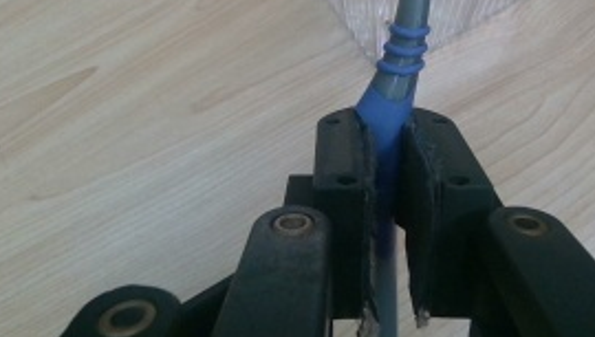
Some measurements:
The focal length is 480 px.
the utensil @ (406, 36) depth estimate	3.5 in.
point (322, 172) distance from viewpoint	3.3 in.
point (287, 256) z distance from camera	2.6 in.
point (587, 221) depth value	8.1 in.
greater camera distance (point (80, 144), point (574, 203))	Point (80, 144).
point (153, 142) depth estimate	9.8 in.
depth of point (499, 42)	9.3 in.
